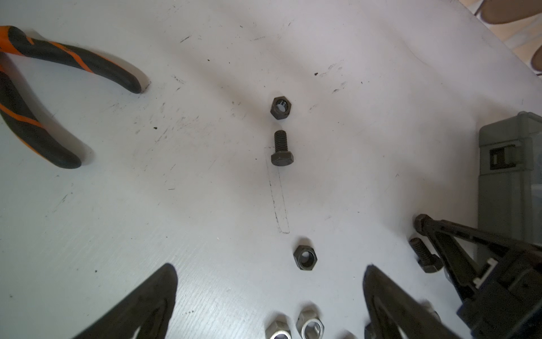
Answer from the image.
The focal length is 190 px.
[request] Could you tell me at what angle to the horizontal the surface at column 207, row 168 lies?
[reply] 0 deg.
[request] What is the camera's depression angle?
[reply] 76 deg.
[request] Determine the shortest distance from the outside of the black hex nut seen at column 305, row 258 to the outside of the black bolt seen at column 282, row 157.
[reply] 8 centimetres.
